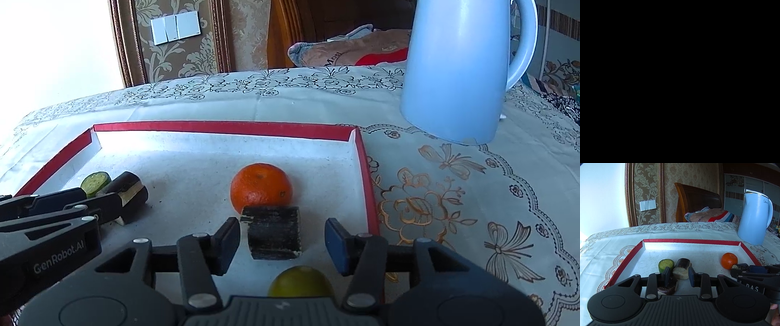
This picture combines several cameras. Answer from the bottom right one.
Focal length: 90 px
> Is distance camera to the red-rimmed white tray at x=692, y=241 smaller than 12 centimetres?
No
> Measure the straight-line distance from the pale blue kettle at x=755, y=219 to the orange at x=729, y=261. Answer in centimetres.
26.9 centimetres
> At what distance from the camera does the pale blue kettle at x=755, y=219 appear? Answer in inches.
11.1 inches
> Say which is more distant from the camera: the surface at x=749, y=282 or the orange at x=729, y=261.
The orange at x=729, y=261
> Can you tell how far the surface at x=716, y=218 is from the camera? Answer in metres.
1.118 metres
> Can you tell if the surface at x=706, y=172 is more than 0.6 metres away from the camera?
Yes
